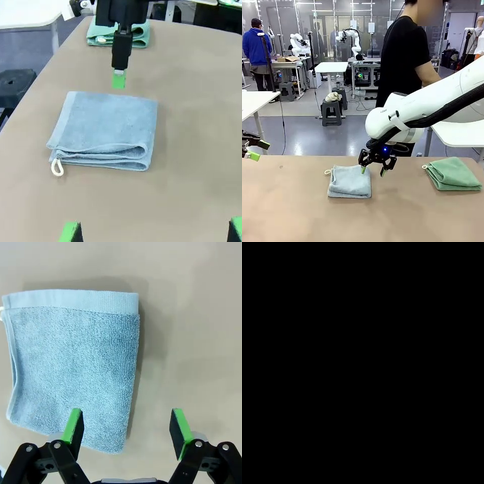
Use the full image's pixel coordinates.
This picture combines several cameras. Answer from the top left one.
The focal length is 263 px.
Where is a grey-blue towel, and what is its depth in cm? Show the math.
Pixel: (106, 130)
Opposite edges: (55, 125), (154, 135)
Apparent size = √((154 - 55)² + (135 - 125)²) = 100 px
True size ≈ 18.8 cm
Distance from the camera = focal length · true size / apparent size = 263 · 18.8 / 100 = 49.4 cm
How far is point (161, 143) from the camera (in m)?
0.479
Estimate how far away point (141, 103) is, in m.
0.533
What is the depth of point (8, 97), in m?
1.259
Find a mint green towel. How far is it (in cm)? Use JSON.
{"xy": [106, 36], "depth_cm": 70.1}
